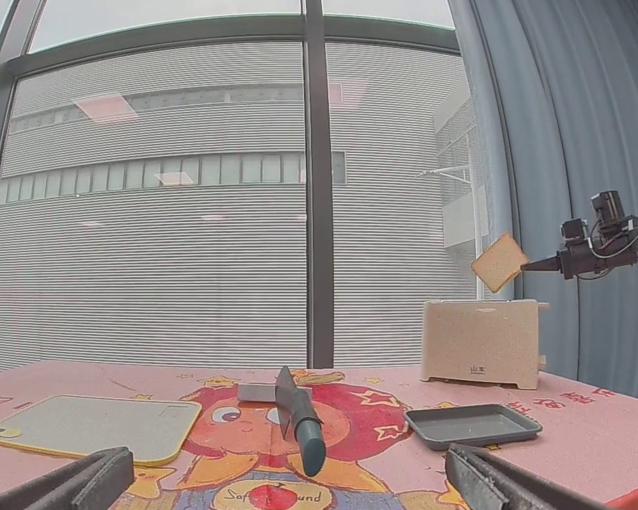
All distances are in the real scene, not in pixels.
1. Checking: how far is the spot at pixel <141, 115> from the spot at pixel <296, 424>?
132.5cm
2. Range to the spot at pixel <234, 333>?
110.2cm
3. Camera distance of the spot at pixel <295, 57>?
124.2cm
